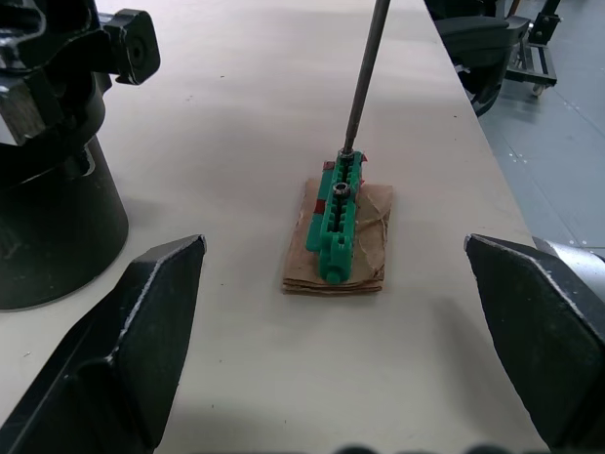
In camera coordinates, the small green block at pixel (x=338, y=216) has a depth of 11.5 cm.
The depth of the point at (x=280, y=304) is 10.8 cm.
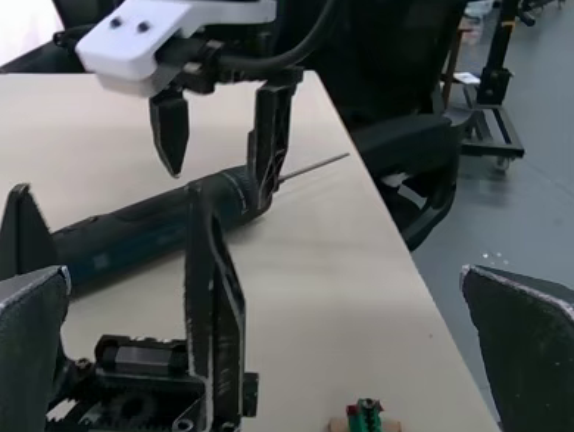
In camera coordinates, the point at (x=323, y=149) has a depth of 52.0 cm.
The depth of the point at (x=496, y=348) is 9.4 cm.
